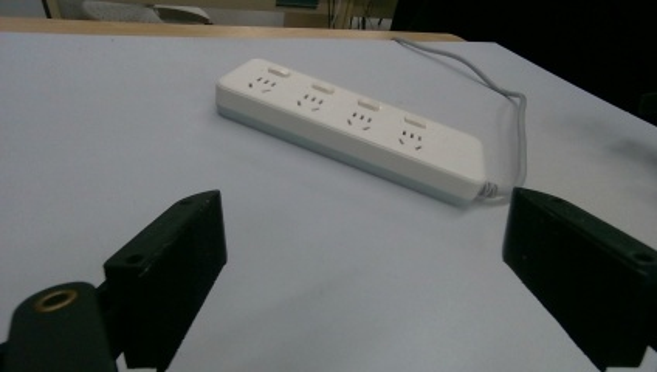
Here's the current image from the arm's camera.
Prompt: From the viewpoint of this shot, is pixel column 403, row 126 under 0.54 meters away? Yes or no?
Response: yes

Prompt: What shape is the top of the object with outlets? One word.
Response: Rectangular

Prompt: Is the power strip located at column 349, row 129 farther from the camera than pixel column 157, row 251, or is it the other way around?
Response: the power strip located at column 349, row 129

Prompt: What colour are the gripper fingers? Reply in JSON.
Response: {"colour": "black"}

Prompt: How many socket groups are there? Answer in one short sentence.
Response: There are four socket groups.

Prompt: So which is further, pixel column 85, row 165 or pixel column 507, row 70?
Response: pixel column 507, row 70

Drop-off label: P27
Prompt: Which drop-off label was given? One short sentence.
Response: The drop-off label is P27.

